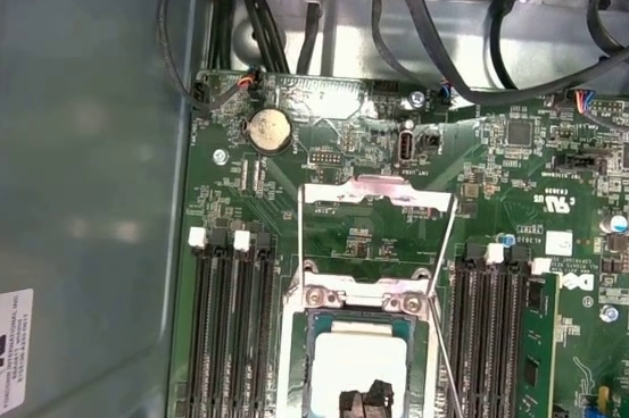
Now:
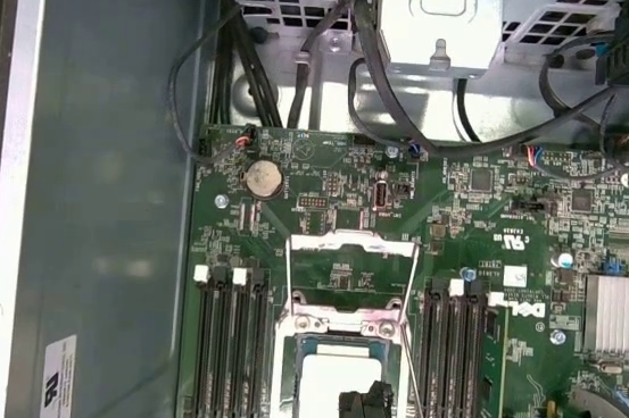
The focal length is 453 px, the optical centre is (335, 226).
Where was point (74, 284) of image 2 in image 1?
[30, 223]
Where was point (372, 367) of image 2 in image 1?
[396, 347]
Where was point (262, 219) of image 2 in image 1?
[267, 178]
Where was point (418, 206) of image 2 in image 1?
[447, 162]
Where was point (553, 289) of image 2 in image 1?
[603, 258]
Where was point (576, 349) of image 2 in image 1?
out of view
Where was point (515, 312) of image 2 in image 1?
[560, 285]
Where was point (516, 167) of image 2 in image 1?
[559, 118]
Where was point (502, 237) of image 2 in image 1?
[543, 199]
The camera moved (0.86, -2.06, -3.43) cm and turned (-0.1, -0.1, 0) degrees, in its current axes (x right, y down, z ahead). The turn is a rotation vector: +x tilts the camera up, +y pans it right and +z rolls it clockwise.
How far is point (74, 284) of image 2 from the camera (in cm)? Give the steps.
In image 1: (30, 223)
Lens distortion: small
With the camera's turn undone = (30, 223) rotated by (0.1, 0.1, 0) degrees = (31, 222)
Parallax in y = 222 - 284 = -62 px
Pixels from centre = 222 - 226 = -4 px
Depth = (focal length · move down - pixels from centre · move ahead) / parallax = (453 · (-2.06) - (-4) · (-3.43)) / (-62) = (-933.18 - 13.72) / (-62) = -946.9 / (-62) = 15.3 cm
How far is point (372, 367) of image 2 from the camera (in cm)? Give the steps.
In image 1: (396, 347)
Lens distortion: small
With the camera's turn undone = (396, 347) rotated by (0.1, 0.1, 0) degrees = (397, 346)
Parallax in x = 397 - 372 = 25 px
Pixels from centre = 397 - 335 = 62 px
Depth = (focal length · move right - pixels from centre · move ahead) / parallax = (453 · 0.86 - 62 · (-3.43)) / 25 = (389.58 - (-212.66)) / 25 = 602.24 / 25 = 24.1 cm
